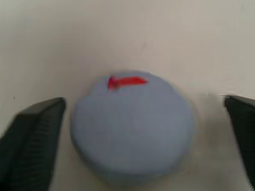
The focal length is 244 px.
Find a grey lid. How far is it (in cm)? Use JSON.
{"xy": [131, 125], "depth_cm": 9.0}
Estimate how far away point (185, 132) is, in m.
0.092
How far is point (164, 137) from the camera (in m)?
0.088
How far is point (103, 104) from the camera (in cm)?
9.7
